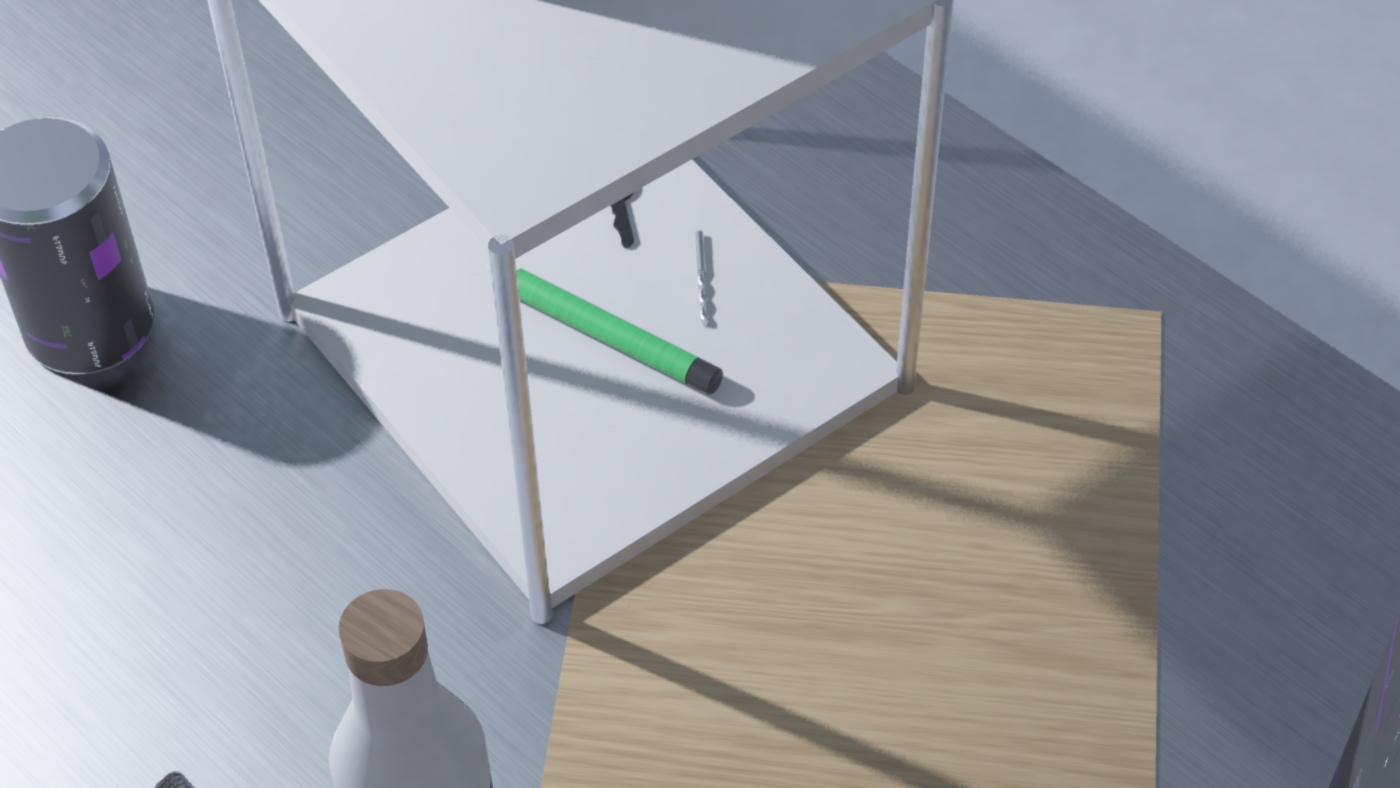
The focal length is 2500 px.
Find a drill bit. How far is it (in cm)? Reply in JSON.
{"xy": [701, 273], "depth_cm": 125.4}
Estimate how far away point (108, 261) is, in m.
1.189
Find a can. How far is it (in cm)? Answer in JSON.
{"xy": [69, 249], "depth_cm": 116.6}
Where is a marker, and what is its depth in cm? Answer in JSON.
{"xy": [618, 333], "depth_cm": 122.0}
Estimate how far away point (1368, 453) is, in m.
1.207
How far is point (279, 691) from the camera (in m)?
1.133
